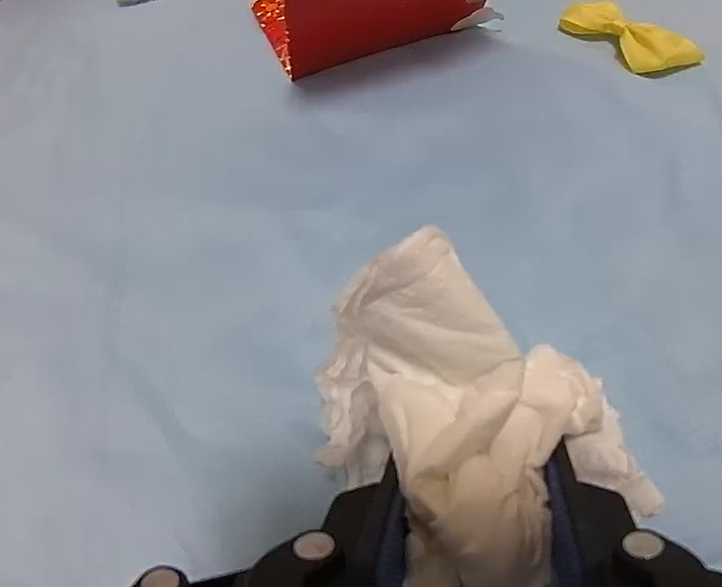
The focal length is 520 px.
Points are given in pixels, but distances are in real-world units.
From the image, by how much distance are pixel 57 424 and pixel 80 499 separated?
0.027 m

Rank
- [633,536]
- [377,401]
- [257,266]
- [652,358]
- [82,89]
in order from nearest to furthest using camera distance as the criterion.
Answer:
[633,536] < [377,401] < [652,358] < [257,266] < [82,89]

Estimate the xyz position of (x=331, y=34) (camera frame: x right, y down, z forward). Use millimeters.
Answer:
(-16, -100, 184)

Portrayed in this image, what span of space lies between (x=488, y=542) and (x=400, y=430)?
0.028 m

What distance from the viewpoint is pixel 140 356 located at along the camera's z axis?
15.2 centimetres

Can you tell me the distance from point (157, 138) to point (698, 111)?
228 millimetres

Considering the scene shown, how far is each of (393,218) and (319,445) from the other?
73 mm

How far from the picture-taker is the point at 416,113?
0.186 m

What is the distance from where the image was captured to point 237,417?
13.7cm

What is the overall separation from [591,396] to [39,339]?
181mm

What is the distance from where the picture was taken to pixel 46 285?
0.175m

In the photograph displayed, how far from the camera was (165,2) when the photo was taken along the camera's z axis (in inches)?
11.00

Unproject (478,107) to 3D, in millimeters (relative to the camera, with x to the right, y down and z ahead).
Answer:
(42, -71, 183)

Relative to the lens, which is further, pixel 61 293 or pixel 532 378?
pixel 61 293

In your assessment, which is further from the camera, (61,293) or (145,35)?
(145,35)

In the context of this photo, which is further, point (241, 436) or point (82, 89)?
point (82, 89)

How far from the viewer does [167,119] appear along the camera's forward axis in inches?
8.20

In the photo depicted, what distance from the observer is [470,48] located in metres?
0.204

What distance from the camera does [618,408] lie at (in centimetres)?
12.1

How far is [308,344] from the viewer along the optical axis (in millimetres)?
145

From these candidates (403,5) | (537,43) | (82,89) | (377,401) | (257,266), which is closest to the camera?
(377,401)

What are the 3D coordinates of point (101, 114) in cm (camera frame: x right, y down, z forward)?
(-13.3, -8.7, 22.4)

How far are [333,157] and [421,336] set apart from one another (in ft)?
0.318
